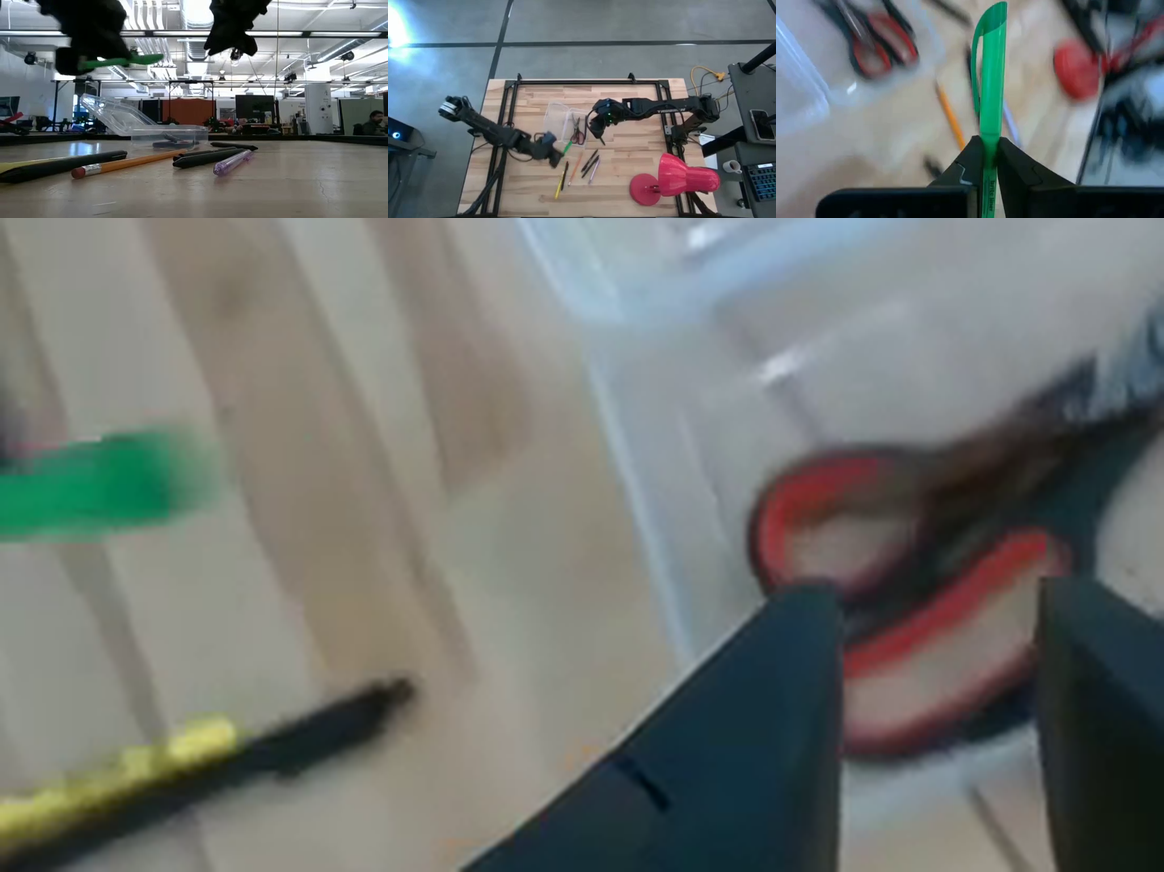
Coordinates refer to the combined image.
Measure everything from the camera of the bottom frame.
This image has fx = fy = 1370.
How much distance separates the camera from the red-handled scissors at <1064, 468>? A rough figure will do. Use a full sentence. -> The red-handled scissors at <1064, 468> lies at roughly 291mm from the camera.
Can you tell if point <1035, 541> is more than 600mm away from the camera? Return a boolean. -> false
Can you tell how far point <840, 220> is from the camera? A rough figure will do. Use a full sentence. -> Point <840, 220> appears at a camera distance of 342mm.
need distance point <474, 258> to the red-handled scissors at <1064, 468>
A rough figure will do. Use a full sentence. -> Measured point to point, point <474, 258> and the red-handled scissors at <1064, 468> are 181mm apart.
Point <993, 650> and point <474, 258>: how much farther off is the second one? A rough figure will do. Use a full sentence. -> Depth-wise, point <474, 258> exceeds point <993, 650> by 94mm.
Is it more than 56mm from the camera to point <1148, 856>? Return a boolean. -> true
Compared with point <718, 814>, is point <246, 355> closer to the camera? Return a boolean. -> false
